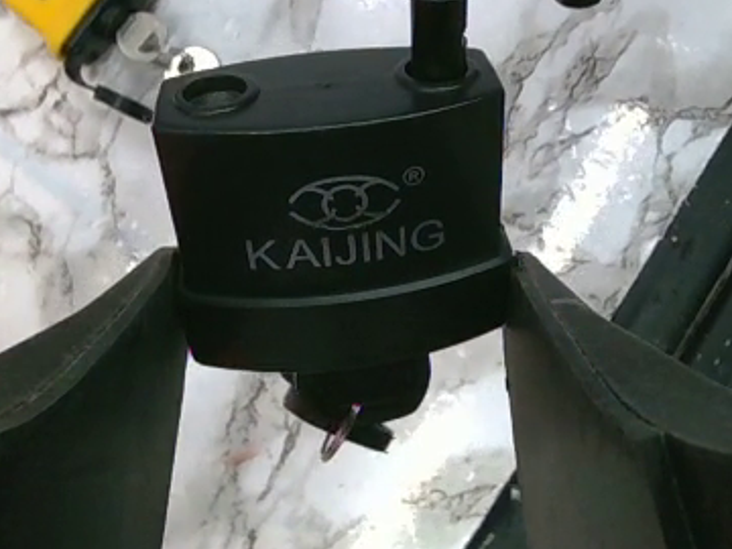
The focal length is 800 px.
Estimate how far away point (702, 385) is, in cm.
8.4
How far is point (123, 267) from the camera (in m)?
0.305
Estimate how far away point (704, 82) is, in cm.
33.1
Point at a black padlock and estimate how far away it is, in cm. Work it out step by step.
Location: (332, 184)
Edge pixels: (177, 229), (498, 193)
Apparent size = √((498 − 177)² + (229 − 193)²) = 323 px
True size ≈ 5.0 cm
Distance from the camera = focal length × true size ÷ apparent size = 800 × 5.0 ÷ 323 = 12.4 cm
